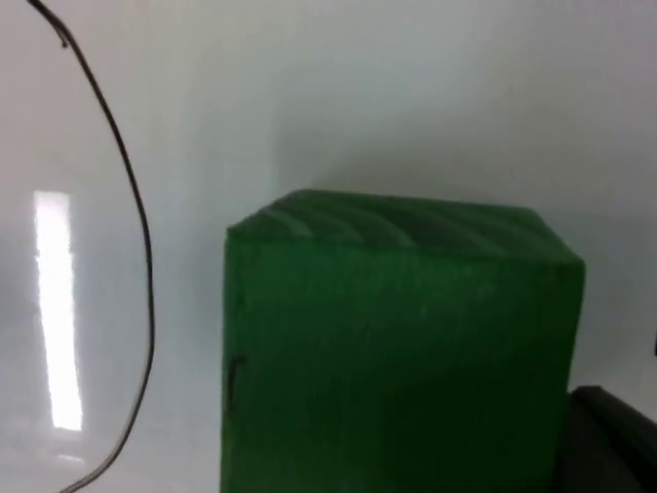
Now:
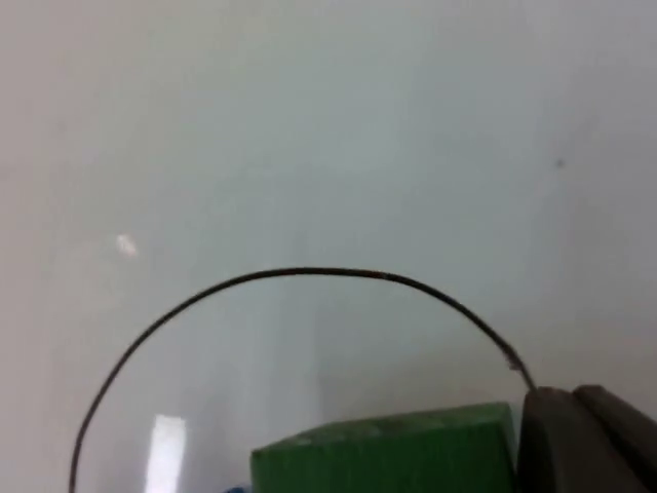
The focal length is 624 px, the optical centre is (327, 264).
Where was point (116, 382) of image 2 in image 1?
out of view
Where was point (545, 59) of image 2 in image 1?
out of view
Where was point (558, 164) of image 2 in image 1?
out of view
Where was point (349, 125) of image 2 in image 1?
out of view
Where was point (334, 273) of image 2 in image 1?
out of view
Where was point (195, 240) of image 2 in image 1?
out of view
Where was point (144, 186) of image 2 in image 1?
out of view
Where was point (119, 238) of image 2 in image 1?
out of view
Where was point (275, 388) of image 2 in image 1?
out of view
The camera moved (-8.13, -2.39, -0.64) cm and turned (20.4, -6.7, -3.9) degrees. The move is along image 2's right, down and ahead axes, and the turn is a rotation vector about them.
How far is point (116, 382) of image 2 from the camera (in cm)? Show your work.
In image 1: out of view, so can't triangulate
Estimated depth ≈ 19.3 cm
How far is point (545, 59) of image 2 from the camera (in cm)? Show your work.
In image 1: out of view, so can't triangulate
Estimated depth ≈ 16.7 cm
